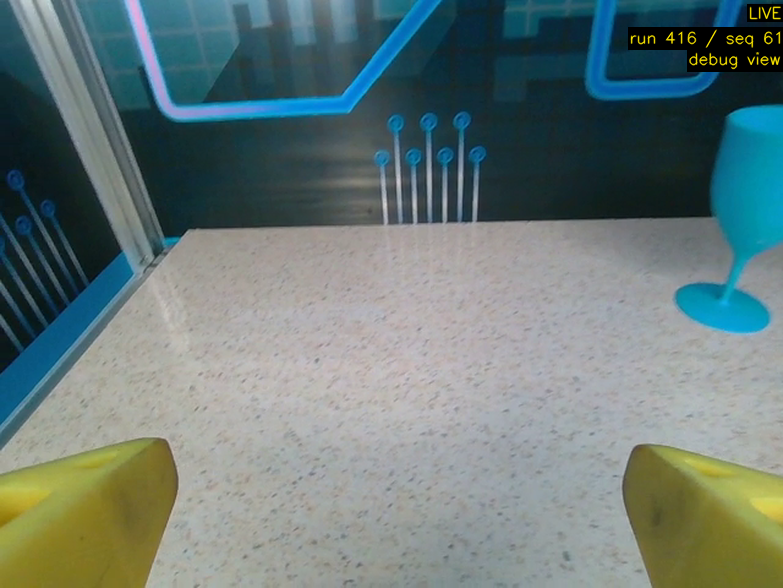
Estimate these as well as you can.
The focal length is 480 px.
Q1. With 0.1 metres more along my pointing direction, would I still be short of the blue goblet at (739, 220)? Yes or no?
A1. yes

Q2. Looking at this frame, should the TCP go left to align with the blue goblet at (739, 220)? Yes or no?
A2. no

